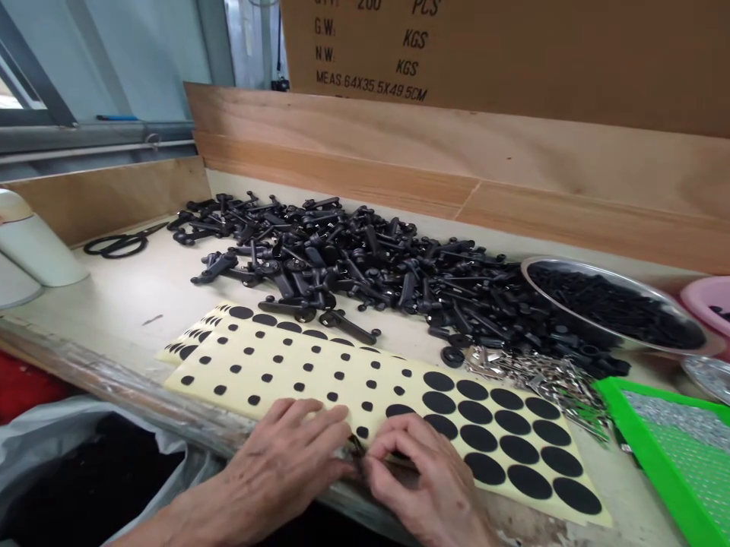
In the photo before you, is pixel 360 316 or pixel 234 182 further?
pixel 234 182

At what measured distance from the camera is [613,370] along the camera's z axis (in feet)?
1.398

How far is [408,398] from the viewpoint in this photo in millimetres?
304

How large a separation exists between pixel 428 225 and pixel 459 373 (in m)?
0.411

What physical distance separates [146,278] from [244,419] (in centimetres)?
35.9

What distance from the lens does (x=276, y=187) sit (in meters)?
0.616

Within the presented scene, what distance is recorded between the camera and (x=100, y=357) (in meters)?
0.252

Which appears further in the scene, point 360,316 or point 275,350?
point 360,316

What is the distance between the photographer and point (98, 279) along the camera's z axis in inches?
13.55

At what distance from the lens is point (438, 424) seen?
11.47 inches

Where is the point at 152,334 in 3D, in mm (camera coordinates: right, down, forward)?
(-306, 118, 294)

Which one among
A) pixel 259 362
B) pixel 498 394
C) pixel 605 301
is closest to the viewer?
pixel 259 362

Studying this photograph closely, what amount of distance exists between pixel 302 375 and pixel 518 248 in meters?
0.591

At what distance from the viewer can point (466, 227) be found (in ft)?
1.943

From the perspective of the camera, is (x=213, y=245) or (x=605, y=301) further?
(x=605, y=301)

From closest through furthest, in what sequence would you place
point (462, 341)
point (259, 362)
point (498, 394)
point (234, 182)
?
point (259, 362)
point (498, 394)
point (462, 341)
point (234, 182)

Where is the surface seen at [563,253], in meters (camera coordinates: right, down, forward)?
(0.438, -0.059, 0.626)

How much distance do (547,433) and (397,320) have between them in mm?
236

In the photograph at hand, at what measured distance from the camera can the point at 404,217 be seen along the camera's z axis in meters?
0.589

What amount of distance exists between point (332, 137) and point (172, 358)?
2.014 feet

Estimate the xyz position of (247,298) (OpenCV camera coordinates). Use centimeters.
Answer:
(-20.7, 5.9, 38.4)

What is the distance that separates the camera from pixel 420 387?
321 mm

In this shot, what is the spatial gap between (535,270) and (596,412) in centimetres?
34.4
